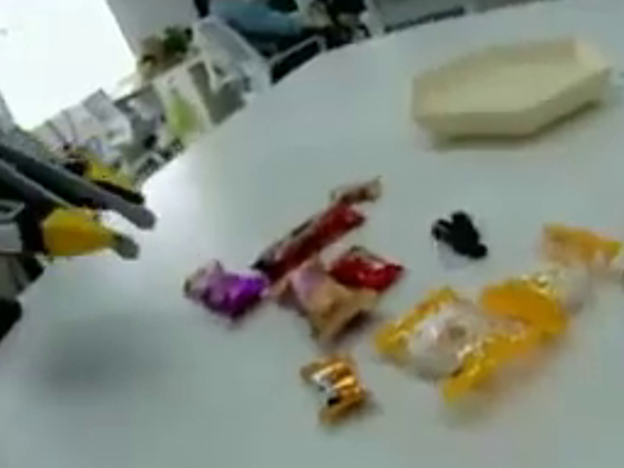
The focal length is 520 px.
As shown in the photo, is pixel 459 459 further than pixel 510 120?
No

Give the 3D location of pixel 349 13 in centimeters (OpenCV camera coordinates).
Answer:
(29.2, -178.7, 389.7)

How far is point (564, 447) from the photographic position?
16.7 centimetres

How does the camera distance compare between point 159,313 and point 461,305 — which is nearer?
point 461,305

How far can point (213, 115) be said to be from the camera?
12.662 ft

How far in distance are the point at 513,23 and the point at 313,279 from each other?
0.730 m

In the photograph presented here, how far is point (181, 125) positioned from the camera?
4.035 metres

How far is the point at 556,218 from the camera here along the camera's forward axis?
0.292 meters

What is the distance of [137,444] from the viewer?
26.7 centimetres

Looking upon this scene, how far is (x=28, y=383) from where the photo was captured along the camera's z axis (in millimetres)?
385

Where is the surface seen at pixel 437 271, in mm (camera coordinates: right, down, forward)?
(73, 22, 296)

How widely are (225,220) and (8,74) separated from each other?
470.7cm

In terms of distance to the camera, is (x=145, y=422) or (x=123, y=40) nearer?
(x=145, y=422)

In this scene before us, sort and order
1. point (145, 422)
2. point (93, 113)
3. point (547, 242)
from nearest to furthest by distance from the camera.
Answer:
point (547, 242)
point (145, 422)
point (93, 113)

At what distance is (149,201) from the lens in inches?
27.35

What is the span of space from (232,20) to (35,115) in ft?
9.454

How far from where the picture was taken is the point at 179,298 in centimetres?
40.1

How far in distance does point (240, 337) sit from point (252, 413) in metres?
0.071

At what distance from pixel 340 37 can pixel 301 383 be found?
246.3 centimetres

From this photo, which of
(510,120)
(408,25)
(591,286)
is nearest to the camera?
(591,286)

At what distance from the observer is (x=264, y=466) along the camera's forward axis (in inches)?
8.67

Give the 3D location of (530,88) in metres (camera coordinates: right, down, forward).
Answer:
(0.216, -0.149, 0.472)

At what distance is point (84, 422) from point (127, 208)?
0.148 metres
